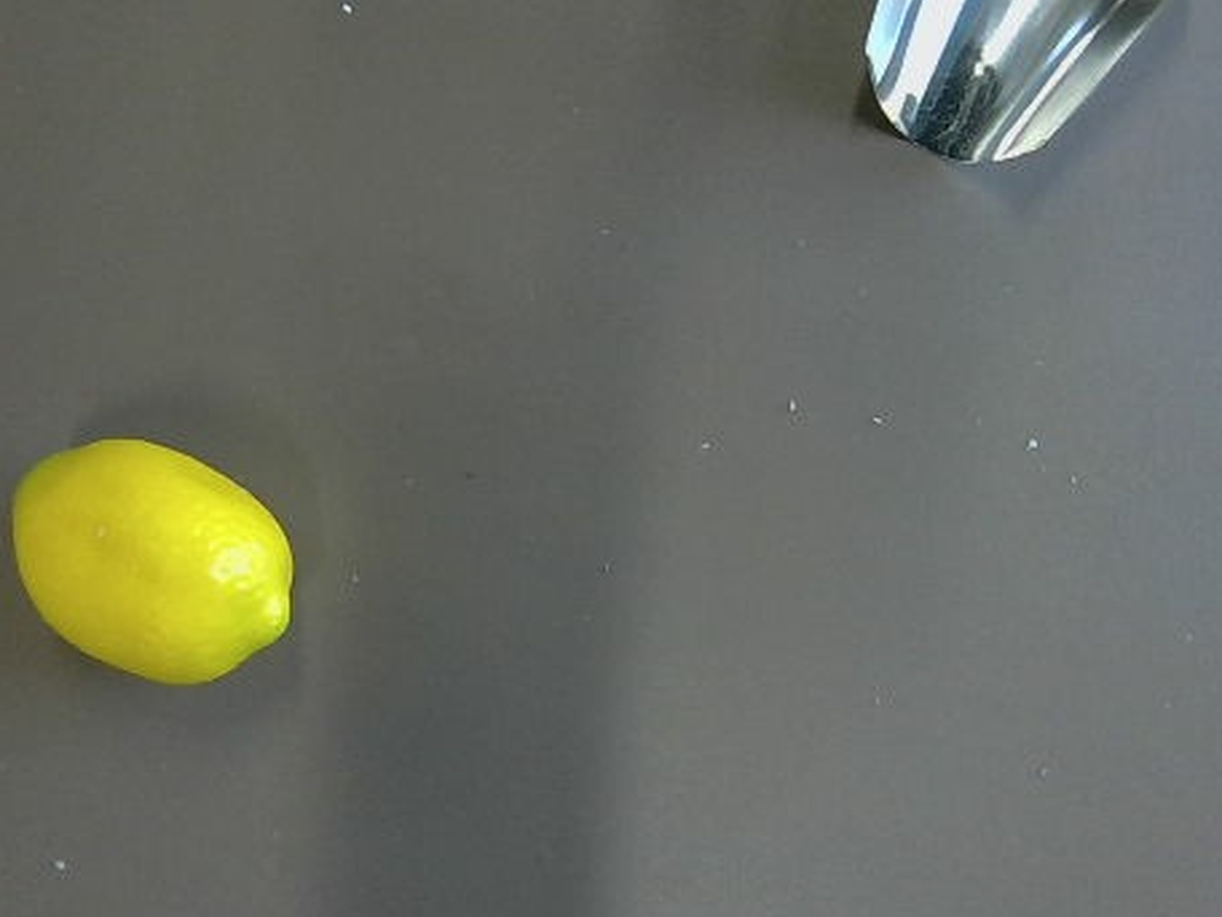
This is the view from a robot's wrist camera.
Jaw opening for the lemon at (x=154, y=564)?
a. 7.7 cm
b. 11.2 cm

a

